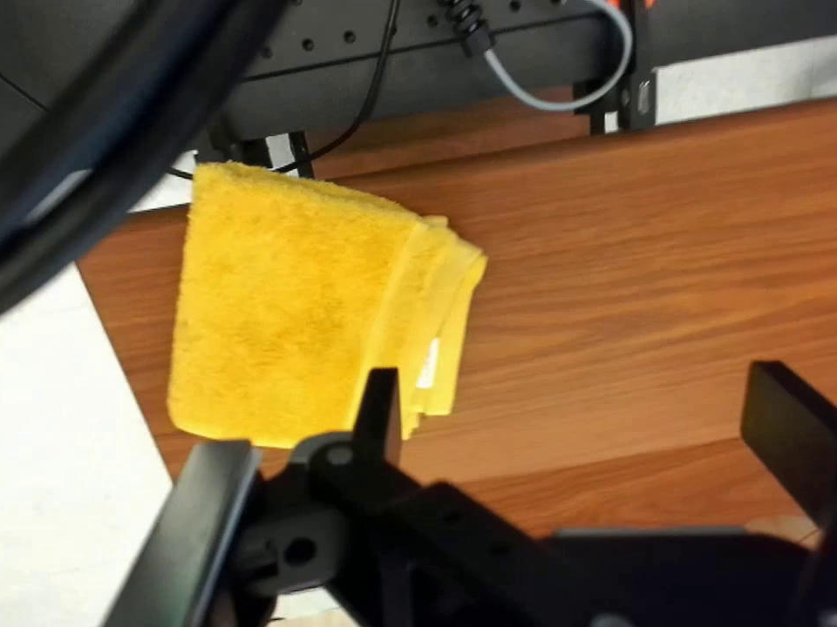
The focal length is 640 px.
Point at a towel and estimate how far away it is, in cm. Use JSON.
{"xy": [330, 279], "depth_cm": 38.0}
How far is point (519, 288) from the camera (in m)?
0.43
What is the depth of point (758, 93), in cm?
107.7
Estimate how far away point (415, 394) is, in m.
0.43
